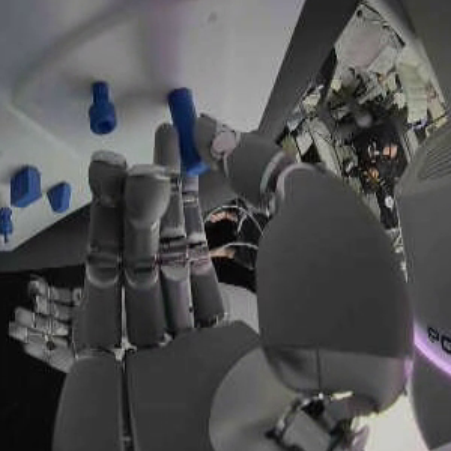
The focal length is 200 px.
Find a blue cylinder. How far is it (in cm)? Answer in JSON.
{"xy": [102, 118], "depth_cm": 7.9}
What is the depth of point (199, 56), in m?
0.101
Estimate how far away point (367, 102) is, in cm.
218.6
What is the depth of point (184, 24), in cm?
7.8
